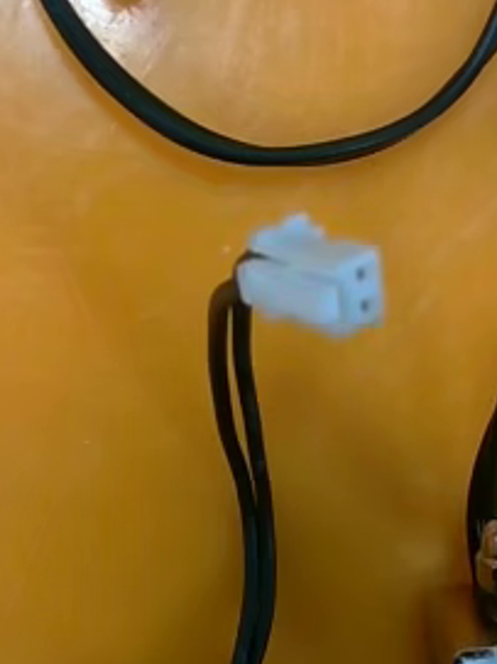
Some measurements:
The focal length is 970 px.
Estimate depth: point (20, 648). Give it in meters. 0.100
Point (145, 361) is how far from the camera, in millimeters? 99
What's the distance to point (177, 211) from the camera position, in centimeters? 9.8
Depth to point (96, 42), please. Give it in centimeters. 9.0
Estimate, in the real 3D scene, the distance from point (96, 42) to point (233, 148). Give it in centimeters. 1.6
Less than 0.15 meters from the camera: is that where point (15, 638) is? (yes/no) yes
